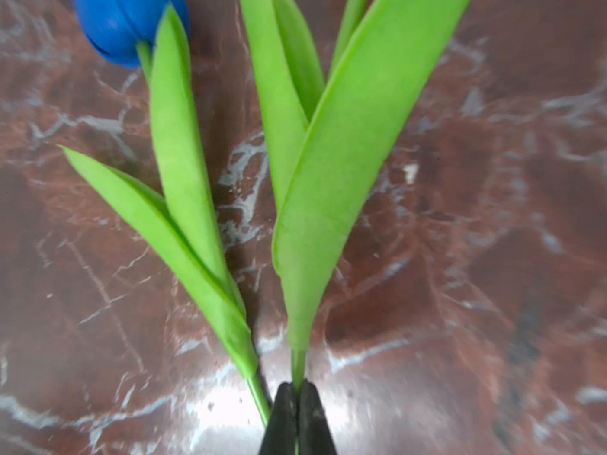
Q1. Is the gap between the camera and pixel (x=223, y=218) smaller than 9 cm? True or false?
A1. false

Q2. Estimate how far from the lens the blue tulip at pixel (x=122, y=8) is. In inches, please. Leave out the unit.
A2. 3.5

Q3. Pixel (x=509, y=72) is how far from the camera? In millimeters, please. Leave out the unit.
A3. 101

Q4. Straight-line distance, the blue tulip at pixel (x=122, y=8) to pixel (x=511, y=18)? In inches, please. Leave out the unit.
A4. 4.9

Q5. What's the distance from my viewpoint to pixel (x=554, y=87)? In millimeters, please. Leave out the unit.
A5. 99

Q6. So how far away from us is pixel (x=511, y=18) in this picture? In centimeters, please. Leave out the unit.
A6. 9.9

